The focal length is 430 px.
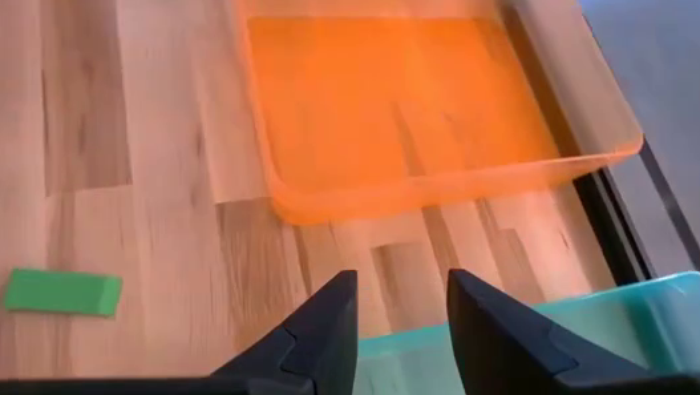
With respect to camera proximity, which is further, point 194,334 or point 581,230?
point 581,230

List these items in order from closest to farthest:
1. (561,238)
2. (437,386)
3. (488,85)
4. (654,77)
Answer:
(437,386) < (561,238) < (488,85) < (654,77)

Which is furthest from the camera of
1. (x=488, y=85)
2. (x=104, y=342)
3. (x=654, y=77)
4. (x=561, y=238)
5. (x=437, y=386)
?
(x=654, y=77)

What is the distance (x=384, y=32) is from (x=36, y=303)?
0.301 meters

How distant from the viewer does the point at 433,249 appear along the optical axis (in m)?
0.292

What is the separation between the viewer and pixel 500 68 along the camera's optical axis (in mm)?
378

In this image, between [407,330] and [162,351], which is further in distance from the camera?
[407,330]

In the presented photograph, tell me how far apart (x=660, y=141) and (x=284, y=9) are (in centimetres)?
192.2

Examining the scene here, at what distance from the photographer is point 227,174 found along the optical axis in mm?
277

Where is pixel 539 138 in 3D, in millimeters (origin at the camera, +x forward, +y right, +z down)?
(356, 160, -49)

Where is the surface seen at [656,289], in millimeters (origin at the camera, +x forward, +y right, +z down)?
(265, 197, 59)

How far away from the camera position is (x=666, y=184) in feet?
5.375

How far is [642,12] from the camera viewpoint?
204.5cm

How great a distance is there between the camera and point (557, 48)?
35.3cm

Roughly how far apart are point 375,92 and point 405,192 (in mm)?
119

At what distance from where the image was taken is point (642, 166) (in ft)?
5.429

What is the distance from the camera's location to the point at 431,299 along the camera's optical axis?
27.7 cm

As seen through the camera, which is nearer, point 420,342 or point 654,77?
point 420,342

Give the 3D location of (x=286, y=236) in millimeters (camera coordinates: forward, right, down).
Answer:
(271, -39, 24)

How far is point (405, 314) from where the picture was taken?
269 mm

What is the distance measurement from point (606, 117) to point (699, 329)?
15.6 cm

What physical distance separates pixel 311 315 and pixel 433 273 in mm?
219

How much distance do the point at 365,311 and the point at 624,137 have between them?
0.717 ft
